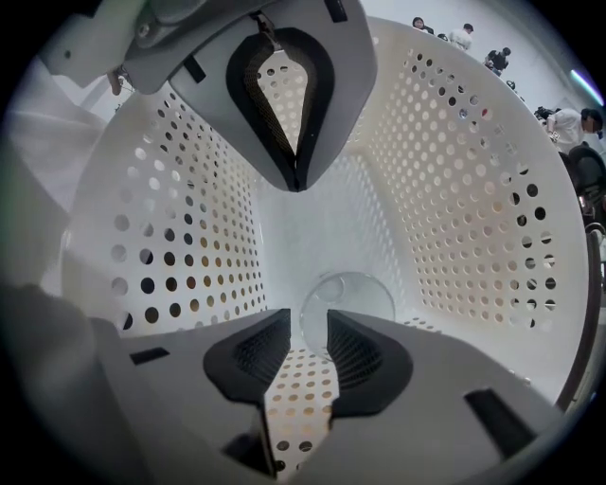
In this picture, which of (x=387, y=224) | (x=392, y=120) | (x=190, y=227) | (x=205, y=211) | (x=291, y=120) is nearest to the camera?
(x=190, y=227)

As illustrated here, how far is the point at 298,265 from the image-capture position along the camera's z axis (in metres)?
0.231

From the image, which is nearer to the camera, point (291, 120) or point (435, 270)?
point (435, 270)

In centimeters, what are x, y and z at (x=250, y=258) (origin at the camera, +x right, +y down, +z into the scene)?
(-8.5, 2.7, 20.2)

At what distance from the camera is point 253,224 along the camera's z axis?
0.734 feet

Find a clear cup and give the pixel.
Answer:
[347,302]

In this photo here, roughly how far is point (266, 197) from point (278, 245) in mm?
93

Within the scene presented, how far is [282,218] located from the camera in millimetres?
245

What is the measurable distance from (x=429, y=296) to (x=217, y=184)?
1.098 feet

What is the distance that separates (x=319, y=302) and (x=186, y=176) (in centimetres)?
23.9

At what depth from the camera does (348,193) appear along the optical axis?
24.6 centimetres

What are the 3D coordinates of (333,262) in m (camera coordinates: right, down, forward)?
(0.043, 0.038, 0.230)

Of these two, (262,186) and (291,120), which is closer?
(291,120)

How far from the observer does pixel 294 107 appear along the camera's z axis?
0.164 metres

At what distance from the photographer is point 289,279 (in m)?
0.226

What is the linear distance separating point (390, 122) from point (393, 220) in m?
0.158

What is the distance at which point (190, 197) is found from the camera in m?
0.111

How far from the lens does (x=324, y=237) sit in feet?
0.778
